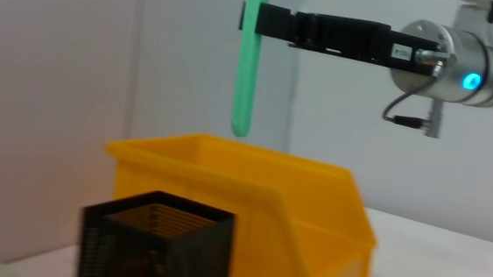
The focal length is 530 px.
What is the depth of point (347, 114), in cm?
90.6
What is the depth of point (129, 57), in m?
0.587
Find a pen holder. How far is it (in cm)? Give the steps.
Position in the image: (158, 242)
Edge pixels: (80, 234), (233, 234)
Span in the image = 233 - 80 = 153 px
Real span ~ 9.4 cm
Depth = focal length * real span / span in the image = 530 * 9.4 / 153 = 32.6 cm
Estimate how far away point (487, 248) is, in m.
0.733
